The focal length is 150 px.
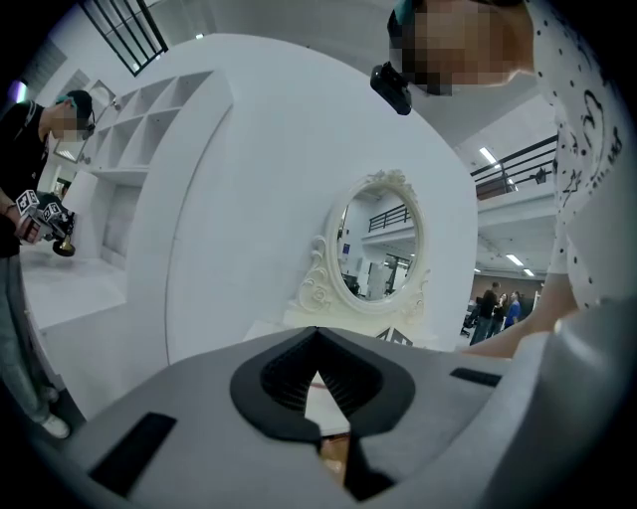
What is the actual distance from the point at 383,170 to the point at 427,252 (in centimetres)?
47.3

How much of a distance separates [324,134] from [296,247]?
604 millimetres

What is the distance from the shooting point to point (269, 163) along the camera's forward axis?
629 millimetres

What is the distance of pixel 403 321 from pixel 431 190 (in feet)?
2.523

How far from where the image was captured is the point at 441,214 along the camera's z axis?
2.427 ft

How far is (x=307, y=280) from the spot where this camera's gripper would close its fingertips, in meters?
0.504

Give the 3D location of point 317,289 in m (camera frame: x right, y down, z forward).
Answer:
(-0.002, 0.144, 0.605)

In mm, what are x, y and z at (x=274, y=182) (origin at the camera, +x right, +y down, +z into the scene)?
(-197, -330, 633)

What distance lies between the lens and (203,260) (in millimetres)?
596

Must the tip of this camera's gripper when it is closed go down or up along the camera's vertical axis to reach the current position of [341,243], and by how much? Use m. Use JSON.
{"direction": "up", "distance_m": 0.105}

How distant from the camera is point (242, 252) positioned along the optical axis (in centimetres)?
61.9

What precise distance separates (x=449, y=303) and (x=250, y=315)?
3.758 feet

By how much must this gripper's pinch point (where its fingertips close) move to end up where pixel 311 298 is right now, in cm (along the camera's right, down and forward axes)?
(-3.4, 12.8, 49.3)

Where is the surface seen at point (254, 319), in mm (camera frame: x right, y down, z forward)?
(-286, 295, 622)

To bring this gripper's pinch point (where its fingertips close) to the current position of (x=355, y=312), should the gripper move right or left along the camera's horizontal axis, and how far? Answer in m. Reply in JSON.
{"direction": "right", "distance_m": 0.161}

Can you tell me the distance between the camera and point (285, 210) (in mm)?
639

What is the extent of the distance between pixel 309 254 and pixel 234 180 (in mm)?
498

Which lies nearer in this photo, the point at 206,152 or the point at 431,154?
the point at 206,152

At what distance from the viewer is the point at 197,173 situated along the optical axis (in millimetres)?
586

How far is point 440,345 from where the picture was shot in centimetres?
75.0

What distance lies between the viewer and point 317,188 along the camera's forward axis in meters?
0.654

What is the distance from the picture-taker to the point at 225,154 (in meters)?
0.603

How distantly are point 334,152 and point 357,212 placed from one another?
0.327 metres

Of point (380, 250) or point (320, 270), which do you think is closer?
point (320, 270)

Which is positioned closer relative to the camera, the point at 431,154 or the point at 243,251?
the point at 243,251
